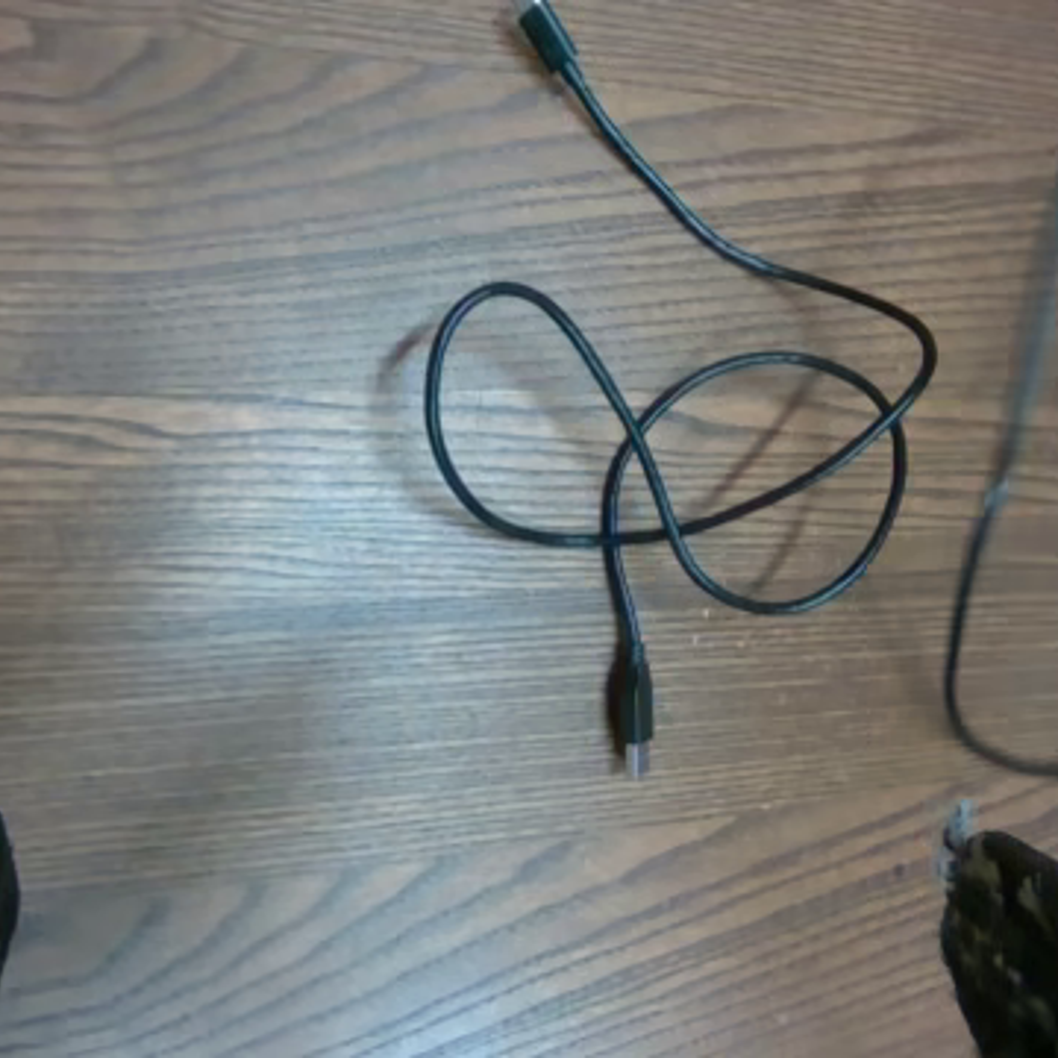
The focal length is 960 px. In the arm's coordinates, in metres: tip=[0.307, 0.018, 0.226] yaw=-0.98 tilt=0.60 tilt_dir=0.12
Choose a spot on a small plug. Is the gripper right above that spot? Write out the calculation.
Small plug: at (630, 665)
Spot straight below the gripper: (281, 673)
Gap right in the image ≈ 0.126 m
Gap up in the image ≈ 0.001 m
Image right, in the arm's axes = (cos(yaw), sin(yaw)) = (cos(-0.98), sin(-0.98)) = (0.557, -0.830)
Image up, in the arm's axes = (-sin(yaw), cos(yaw)) = (0.830, 0.557)
Move = gap right * image right + gap up * image up = 0.126 * (0.557, -0.830) + 0.001 * (0.830, 0.557) = (0.071, -0.104) m
New position = tip + move = (0.307, 0.018) + (0.071, -0.104) = (0.378, -0.086) m
Length of the move = sqrt(0.071^2 + (-0.104)^2) = 0.126 m
Lined up (within 0.02 m)? 0.126 >= 0.02, so no
